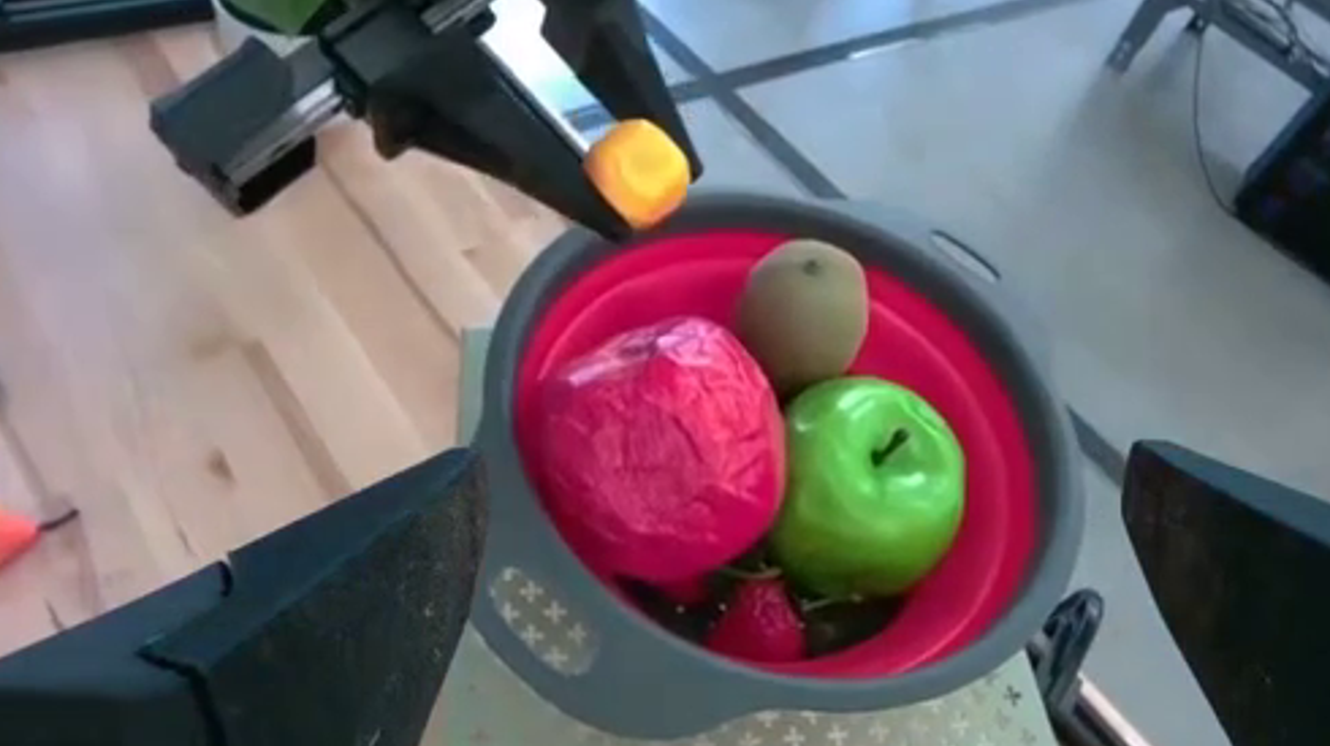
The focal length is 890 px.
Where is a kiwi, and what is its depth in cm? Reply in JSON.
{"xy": [802, 307], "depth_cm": 30.9}
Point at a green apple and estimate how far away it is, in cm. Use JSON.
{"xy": [864, 535], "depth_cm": 28.1}
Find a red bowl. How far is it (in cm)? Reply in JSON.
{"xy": [671, 278], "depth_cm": 34.5}
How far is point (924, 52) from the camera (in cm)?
258.9
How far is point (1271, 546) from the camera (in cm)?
8.3
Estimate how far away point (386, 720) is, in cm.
8.3
